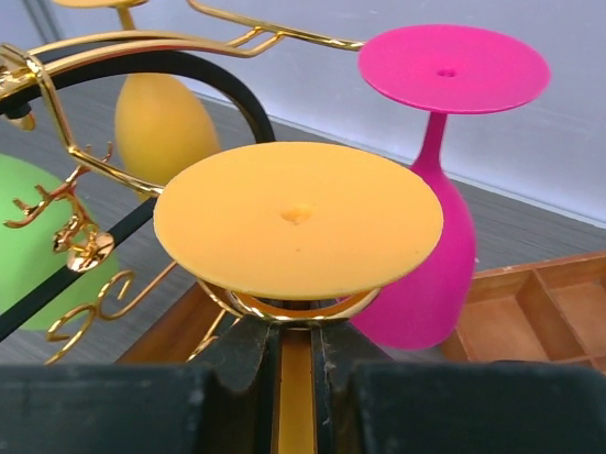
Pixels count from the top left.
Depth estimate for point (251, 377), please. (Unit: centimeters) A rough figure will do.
7cm

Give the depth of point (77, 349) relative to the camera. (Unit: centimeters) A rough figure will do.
38cm

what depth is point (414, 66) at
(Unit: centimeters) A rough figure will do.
18cm

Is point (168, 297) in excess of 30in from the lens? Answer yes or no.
no

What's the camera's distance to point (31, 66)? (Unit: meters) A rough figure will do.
0.13m

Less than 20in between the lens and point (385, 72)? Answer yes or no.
yes

